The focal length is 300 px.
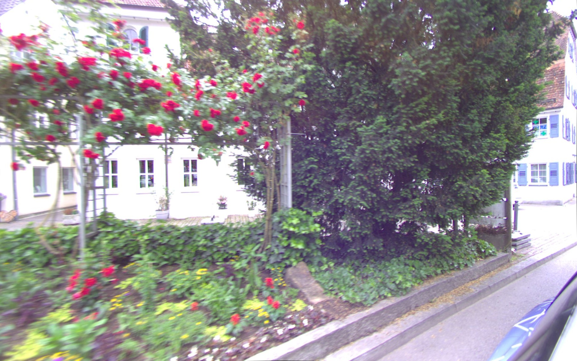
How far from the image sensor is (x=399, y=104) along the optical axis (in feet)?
11.1

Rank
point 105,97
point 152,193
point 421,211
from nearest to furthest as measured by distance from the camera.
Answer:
point 105,97 < point 421,211 < point 152,193

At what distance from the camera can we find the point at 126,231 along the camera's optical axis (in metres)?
9.51

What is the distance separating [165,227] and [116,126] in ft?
24.6

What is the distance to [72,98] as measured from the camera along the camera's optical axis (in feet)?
10.8

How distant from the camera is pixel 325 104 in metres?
3.83

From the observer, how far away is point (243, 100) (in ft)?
11.3

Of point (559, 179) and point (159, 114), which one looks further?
point (559, 179)

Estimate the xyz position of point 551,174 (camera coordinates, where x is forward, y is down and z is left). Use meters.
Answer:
(17.57, -0.16, -15.75)

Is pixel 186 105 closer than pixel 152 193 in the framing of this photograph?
Yes

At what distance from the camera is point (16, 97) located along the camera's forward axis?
3.28 metres

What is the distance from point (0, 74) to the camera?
10.1ft

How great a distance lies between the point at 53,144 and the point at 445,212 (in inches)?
184

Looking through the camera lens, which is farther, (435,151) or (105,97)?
(435,151)

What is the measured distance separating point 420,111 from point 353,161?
86cm

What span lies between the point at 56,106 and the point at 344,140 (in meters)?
3.47

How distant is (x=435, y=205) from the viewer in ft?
12.9

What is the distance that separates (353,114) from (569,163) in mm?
21970

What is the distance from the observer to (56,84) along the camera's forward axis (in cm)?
325

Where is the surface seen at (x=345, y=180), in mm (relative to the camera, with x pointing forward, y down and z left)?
(4016, 50, -817)

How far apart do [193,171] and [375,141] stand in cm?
1005

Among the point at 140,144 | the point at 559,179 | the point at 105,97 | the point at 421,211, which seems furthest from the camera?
the point at 559,179

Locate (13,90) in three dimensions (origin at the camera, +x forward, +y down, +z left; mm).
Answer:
(3249, -911, 2949)
